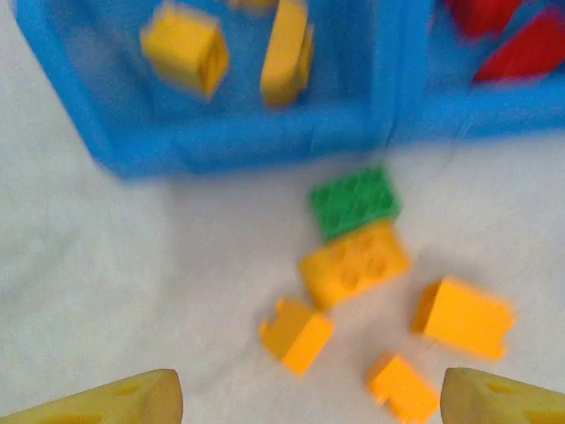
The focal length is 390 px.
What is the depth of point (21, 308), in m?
0.236
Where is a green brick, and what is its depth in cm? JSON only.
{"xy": [347, 202], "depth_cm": 22.8}
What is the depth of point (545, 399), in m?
0.072
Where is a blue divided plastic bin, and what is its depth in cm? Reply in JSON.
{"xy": [391, 77], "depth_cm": 17.9}
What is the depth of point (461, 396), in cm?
8.2
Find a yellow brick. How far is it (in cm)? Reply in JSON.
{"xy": [365, 258], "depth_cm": 22.1}
